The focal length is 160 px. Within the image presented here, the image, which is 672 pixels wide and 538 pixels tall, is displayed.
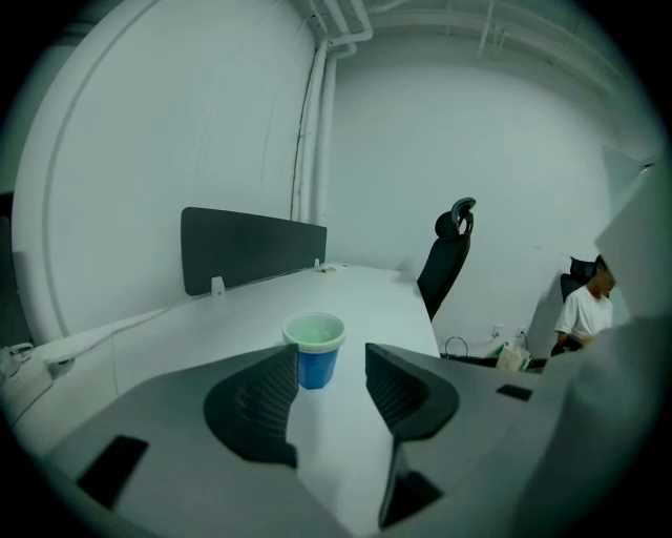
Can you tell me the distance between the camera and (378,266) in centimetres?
112.6

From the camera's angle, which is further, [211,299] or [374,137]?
[374,137]

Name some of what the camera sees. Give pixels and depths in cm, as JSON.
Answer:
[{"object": "dark divider", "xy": [253, 247], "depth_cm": 52.8}, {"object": "black chair", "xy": [446, 253], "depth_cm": 55.2}]

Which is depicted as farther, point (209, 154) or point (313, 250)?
point (313, 250)

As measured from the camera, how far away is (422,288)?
67.7 cm

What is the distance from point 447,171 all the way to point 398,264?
0.759m

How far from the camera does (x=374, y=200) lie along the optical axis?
105.4 cm

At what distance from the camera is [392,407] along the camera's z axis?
6.7cm

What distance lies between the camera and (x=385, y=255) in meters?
1.099

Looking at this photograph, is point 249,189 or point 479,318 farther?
point 479,318

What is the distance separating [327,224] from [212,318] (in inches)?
39.75

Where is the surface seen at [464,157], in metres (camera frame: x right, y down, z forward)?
(0.923, -0.806, 0.804)

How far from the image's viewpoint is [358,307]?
443mm

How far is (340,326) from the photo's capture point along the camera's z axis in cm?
18.3

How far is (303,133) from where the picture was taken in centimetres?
77.6

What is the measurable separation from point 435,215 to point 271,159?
105.8 centimetres

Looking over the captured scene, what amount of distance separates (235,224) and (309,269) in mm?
500

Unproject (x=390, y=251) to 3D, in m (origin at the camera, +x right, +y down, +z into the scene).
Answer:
(0.387, -0.128, 1.086)
